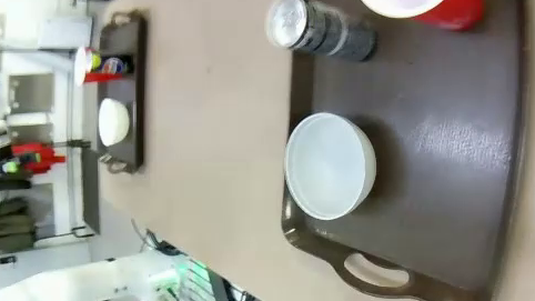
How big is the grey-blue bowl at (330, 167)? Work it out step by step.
Physical span: about 11.2 cm
Edges: (330, 113), (330, 220)
Span in the image = 220 - 113 = 107 px
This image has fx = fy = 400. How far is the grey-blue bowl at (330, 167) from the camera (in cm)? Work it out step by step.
Depth = focal length * physical span / span in the image = 400 * 11.2 / 107 = 41.9 cm
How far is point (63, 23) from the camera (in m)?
3.601
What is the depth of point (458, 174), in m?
0.352
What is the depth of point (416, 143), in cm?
38.4
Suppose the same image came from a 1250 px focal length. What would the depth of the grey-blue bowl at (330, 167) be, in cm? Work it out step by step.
Depth = focal length * physical span / span in the image = 1250 * 11.2 / 107 = 130.8 cm
